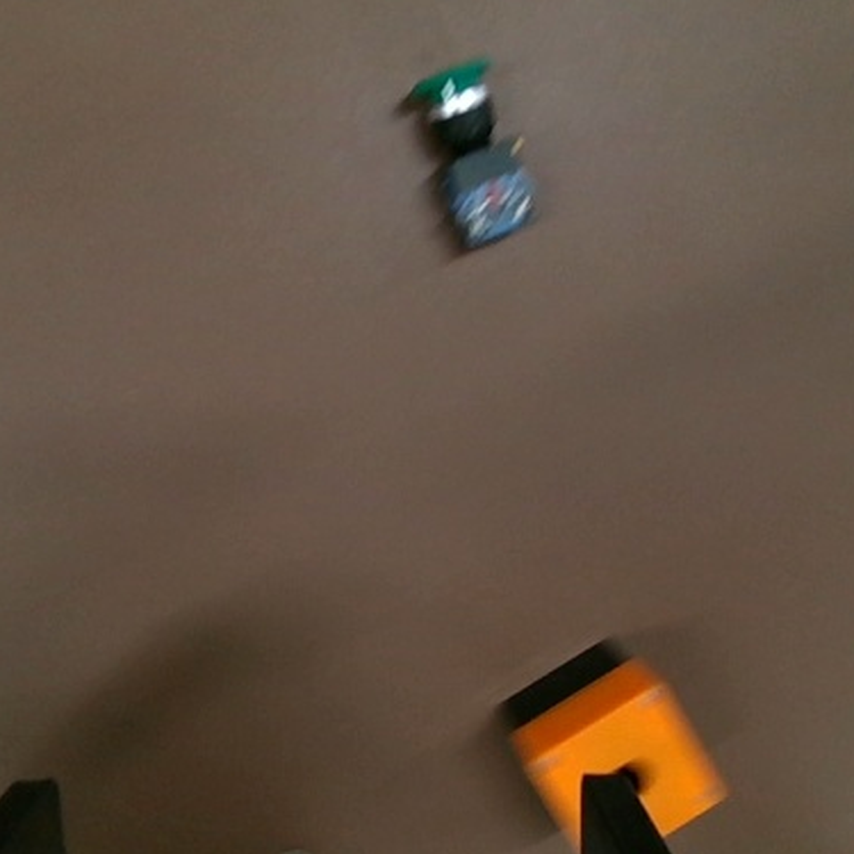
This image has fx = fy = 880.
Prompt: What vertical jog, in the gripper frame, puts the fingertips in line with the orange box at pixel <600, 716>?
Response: 9.4 cm down.

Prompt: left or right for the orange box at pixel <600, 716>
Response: Right.

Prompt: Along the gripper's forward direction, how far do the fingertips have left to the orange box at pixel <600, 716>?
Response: 26.3 cm.

